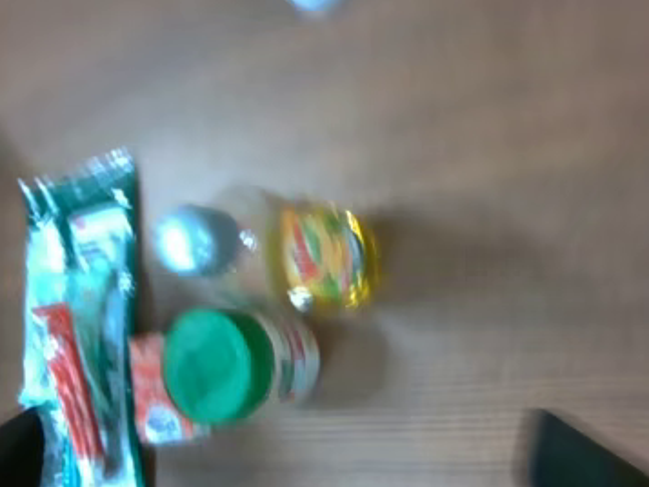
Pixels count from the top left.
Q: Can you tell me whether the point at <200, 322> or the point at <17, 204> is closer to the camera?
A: the point at <200, 322>
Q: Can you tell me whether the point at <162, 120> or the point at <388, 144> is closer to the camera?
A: the point at <388, 144>
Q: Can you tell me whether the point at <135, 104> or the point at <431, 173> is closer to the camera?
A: the point at <431, 173>
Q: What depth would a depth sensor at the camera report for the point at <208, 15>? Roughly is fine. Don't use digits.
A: forty-seven centimetres
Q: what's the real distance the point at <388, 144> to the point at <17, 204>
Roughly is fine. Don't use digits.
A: thirty-nine centimetres
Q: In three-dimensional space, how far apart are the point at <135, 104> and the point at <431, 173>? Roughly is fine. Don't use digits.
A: twenty-seven centimetres
